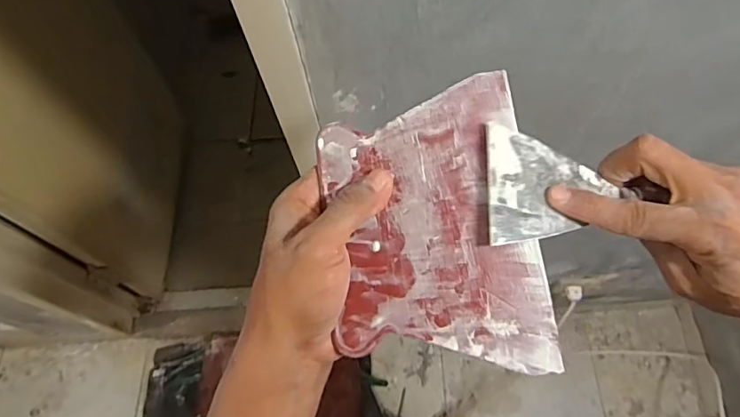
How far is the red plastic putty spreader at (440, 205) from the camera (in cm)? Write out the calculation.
Edges: (502, 71), (502, 368)
True span: about 17.4 cm
Apparent span = 368 - 71 = 297 px
Focal length: about 520 px
Distance = focal length * true span / apparent span = 520 * 17.4 / 297 = 30.5 cm
